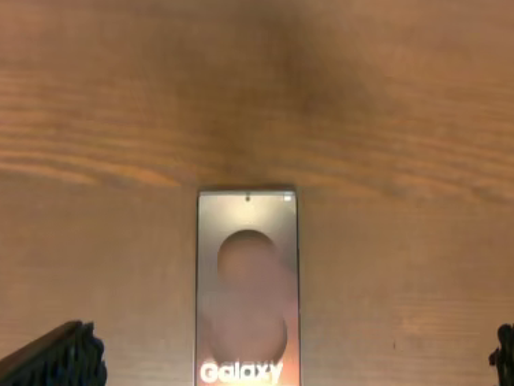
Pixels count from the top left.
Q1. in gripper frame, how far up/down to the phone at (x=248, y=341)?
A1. down 6.6 inches

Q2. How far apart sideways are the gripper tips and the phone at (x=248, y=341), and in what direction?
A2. left 1.7 inches

